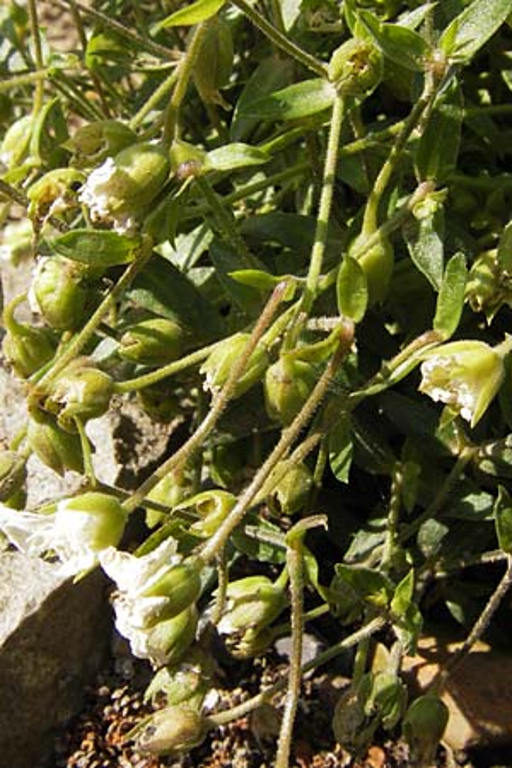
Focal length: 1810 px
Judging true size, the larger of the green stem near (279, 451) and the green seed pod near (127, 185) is the green stem.
